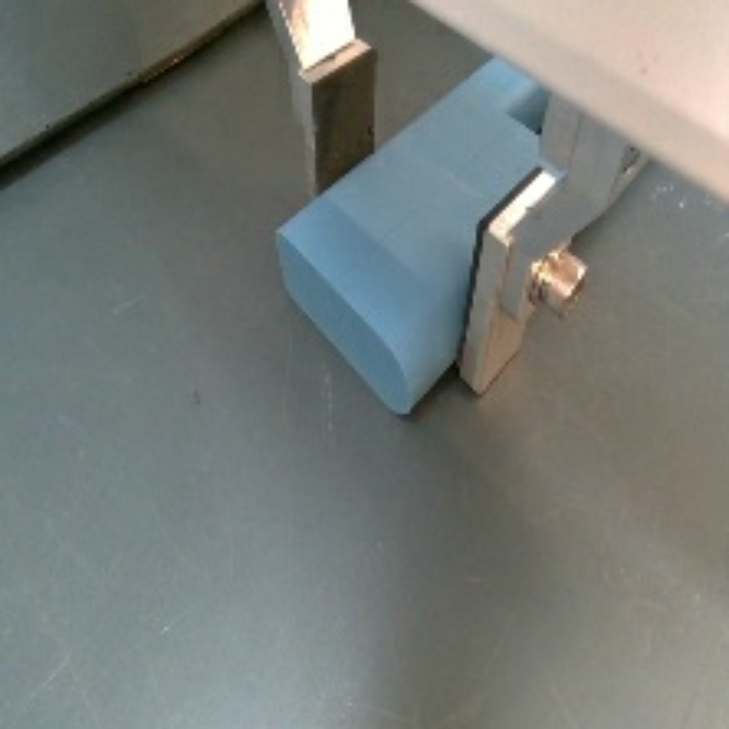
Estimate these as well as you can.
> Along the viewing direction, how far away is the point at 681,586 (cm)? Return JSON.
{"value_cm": 11.0}
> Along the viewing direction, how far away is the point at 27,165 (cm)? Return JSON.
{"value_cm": 19.2}
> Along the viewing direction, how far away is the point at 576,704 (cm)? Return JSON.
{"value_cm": 10.0}
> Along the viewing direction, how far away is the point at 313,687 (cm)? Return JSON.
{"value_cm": 10.4}
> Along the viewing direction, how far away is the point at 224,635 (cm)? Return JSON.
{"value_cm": 11.0}
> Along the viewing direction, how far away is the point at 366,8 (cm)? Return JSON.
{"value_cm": 23.8}
